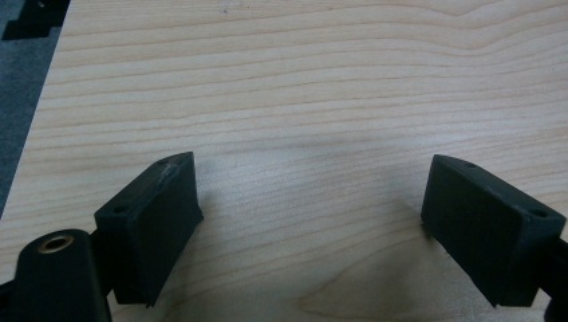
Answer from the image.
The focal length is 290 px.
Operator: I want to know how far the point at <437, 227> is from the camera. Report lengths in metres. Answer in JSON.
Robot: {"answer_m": 0.088}
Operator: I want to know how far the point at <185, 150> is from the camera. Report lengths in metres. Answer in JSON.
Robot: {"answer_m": 0.115}
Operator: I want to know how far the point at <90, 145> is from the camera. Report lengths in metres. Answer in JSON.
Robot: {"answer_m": 0.116}
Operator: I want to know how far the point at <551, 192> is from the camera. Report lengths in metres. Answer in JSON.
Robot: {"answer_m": 0.106}
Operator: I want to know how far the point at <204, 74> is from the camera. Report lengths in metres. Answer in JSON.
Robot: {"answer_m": 0.133}
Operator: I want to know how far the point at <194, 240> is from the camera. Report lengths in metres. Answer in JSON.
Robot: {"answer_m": 0.099}
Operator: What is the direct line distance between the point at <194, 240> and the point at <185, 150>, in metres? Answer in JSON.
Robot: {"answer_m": 0.036}
